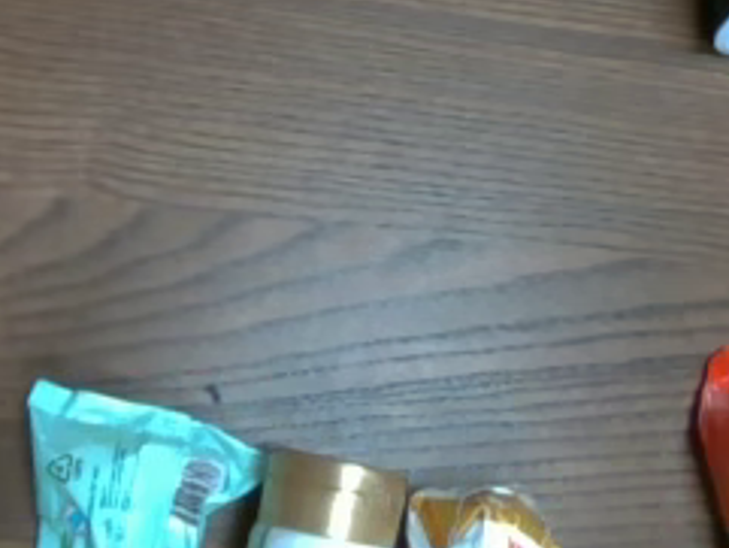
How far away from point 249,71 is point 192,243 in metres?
0.070

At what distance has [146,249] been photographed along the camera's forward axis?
0.357m

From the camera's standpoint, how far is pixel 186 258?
35.9cm

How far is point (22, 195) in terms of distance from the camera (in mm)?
352

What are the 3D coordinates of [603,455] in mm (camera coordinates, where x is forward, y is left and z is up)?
(376, -93, -70)

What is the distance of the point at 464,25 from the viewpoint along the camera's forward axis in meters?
0.395

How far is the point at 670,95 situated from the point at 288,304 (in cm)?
18.0

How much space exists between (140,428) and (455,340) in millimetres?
121

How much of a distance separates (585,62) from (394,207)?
10.2cm

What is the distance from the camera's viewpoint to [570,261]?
1.269ft

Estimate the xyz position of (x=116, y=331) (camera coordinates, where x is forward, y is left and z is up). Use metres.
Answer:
(0.350, 0.088, -0.021)

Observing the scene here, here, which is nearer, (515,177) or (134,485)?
(134,485)

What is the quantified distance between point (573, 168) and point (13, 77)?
0.214m

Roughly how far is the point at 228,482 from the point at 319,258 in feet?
0.298

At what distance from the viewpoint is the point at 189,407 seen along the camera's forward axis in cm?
35.0

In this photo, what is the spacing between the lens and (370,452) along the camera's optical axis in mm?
360

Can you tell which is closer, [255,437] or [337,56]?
[255,437]

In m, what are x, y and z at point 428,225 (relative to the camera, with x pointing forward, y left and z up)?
(0.379, -0.024, 0.018)

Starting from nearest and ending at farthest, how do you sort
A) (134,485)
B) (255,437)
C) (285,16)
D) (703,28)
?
(134,485), (255,437), (285,16), (703,28)

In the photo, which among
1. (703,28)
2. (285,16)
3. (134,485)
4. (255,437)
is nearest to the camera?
(134,485)

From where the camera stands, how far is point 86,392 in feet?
1.130

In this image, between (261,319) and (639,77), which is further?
(639,77)

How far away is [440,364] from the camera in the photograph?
37.0cm
